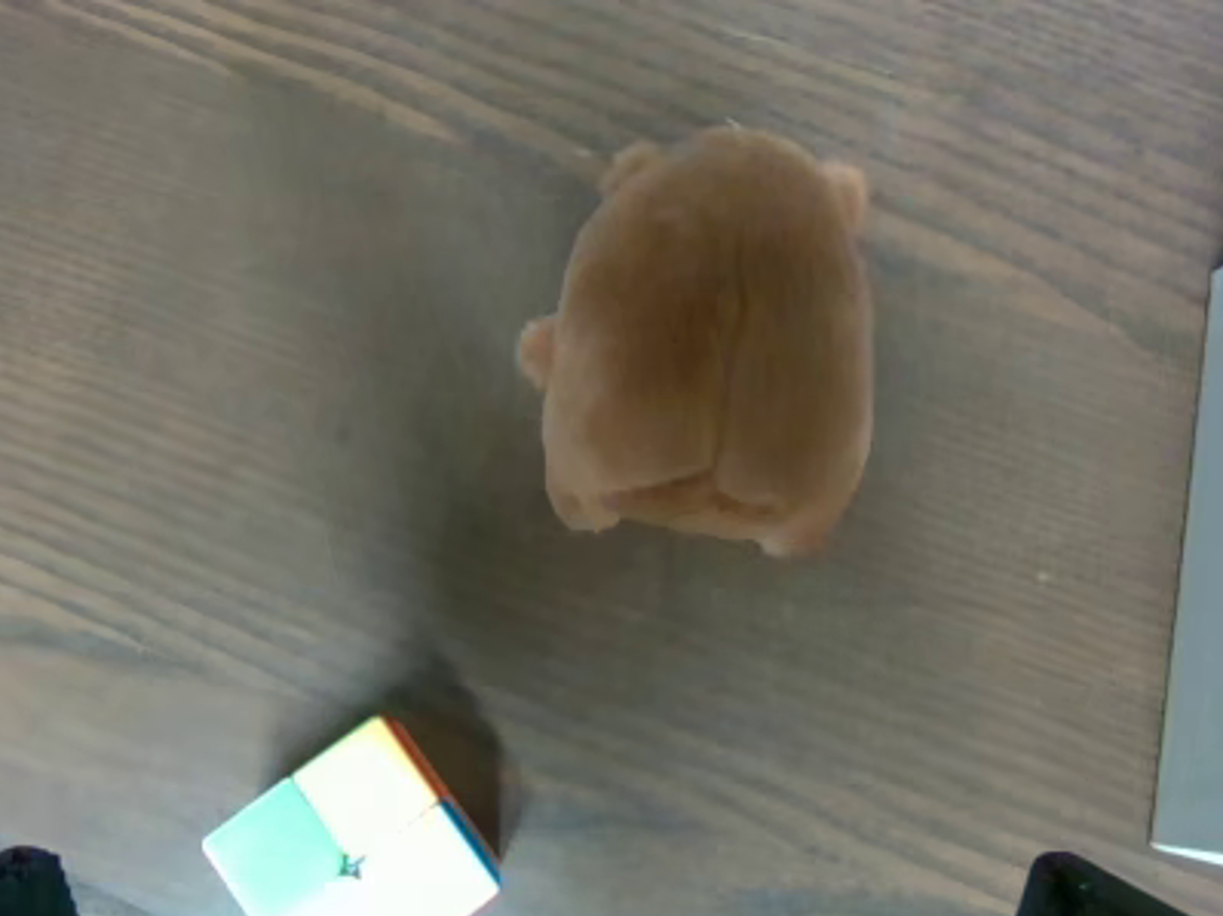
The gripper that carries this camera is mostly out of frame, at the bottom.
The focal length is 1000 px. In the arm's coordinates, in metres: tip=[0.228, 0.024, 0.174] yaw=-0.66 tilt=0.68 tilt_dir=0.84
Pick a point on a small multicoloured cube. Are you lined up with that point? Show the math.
Small multicoloured cube: pixel (354, 859)
Going straight down, the gripper lands at: (487, 820)
Offset right in the image ≈ -0.031 m
Offset up in the image ≈ -0.007 m
Image right, in the arm's axes = (cos(yaw), sin(yaw)) = (cos(-0.66), sin(-0.66)) = (0.790, -0.613)
Image up, in the arm's axes = (-sin(yaw), cos(yaw)) = (0.613, 0.790)
Move = offset right × image right + offset up × image up = -0.031 × (0.790, -0.613) + (-0.007) × (0.613, 0.790) = (-0.029, 0.013) m
New position = tip + move = (0.228, 0.024) + (-0.029, 0.013) = (0.199, 0.037) m
Distance to move = √((-0.029)² + 0.013²) = 0.032 m
Lined up (within 0.02 m)? 0.032 ≥ 0.02, so no
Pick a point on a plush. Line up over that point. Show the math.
Plush: pixel (694, 356)
Going straight down, the gripper lands at: (487, 820)
Offset right in the image ≈ 0.044 m
Offset up in the image ≈ 0.105 m
Image right, in the arm's axes = (cos(yaw), sin(yaw)) = (cos(-0.66), sin(-0.66)) = (0.790, -0.613)
Image up, in the arm's axes = (-sin(yaw), cos(yaw)) = (0.613, 0.790)
Move = offset right × image right + offset up × image up = 0.044 × (0.790, -0.613) + 0.105 × (0.613, 0.790) = (0.099, 0.056) m
New position = tip + move = (0.228, 0.024) + (0.099, 0.056) = (0.327, 0.080) m
Distance to move = √(0.099² + 0.056²) = 0.114 m
Lined up before the move (within 0.02 m)? 0.114 ≥ 0.02, so no
